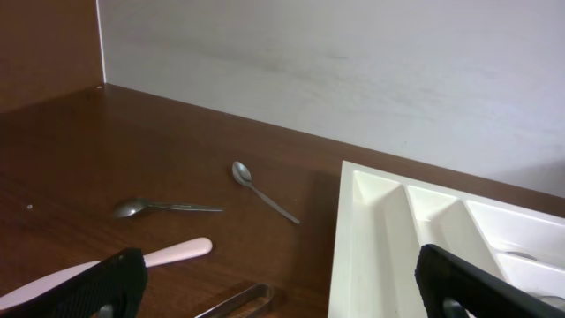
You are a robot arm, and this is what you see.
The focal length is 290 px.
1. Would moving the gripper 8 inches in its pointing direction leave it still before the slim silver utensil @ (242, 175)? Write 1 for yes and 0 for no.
1
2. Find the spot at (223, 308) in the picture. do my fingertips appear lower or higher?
higher
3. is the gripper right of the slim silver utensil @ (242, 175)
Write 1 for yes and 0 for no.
1
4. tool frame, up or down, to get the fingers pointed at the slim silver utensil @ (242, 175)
down
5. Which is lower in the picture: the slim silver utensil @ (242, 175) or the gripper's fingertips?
the gripper's fingertips
